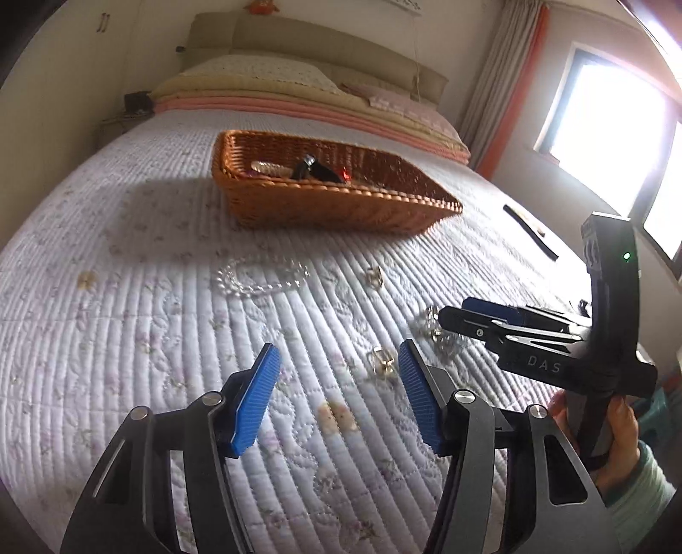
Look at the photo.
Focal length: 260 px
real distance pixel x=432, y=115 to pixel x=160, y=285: 1606 mm.
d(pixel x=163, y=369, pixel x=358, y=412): 114 mm.
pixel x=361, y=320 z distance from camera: 193 mm.
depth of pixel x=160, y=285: 156 mm.
